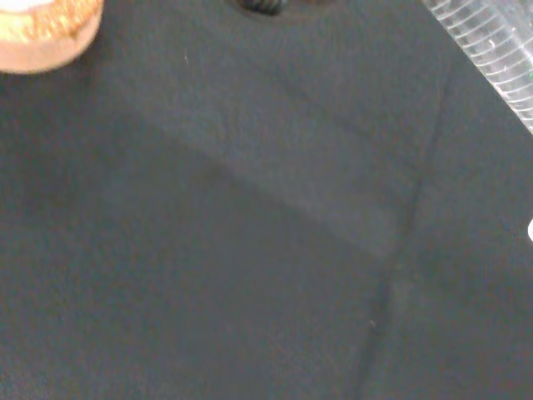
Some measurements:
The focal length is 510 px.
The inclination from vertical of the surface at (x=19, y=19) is 77°.
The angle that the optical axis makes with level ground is 64°.
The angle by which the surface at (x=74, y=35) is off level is 87°.
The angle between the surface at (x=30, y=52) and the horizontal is 88°.
